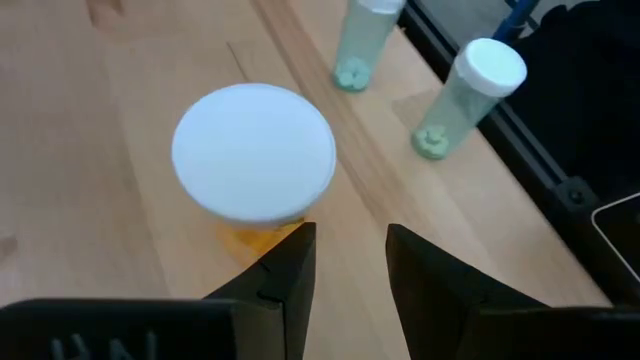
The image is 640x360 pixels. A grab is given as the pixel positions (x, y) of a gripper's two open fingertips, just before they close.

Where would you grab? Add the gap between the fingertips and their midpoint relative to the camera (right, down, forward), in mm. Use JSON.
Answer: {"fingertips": [[156, 192], [349, 186]], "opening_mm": 68, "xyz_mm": [-23, 2, 116]}

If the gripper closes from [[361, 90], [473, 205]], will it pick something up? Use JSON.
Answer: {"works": false, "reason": "misses"}

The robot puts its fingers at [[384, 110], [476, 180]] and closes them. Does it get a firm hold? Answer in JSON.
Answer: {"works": false, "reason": "misses"}

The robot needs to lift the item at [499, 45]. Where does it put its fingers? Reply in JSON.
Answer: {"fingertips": [[415, 79], [502, 138]]}

